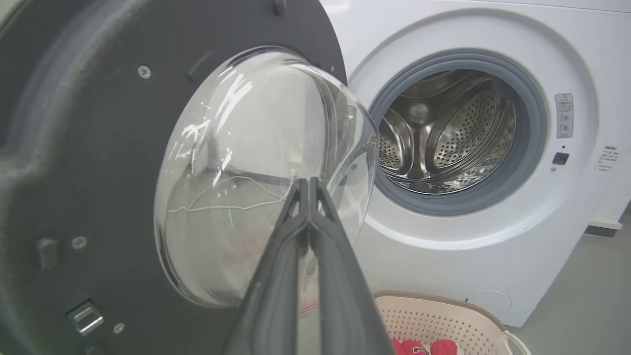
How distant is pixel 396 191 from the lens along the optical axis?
1.844 feet

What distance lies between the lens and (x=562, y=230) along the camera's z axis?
0.474 m

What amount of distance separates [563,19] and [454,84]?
0.417 metres

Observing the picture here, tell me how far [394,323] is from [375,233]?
0.213 meters

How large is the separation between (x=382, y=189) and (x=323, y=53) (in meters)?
0.346

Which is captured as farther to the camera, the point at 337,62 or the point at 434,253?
the point at 434,253

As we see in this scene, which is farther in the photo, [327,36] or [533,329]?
[533,329]

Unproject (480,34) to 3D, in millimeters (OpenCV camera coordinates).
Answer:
(288, -233, 403)

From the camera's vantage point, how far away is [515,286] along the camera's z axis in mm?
551

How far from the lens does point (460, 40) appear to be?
416mm

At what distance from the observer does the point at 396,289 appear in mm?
638

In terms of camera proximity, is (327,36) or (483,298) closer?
(327,36)

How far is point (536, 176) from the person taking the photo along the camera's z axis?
0.469 metres

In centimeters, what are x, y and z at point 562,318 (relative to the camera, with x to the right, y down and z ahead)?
(72.4, 43.0, 64.9)

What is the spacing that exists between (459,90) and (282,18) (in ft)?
2.433

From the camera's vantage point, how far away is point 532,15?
0.362m

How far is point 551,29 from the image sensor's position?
362mm

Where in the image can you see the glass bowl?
[256,168]
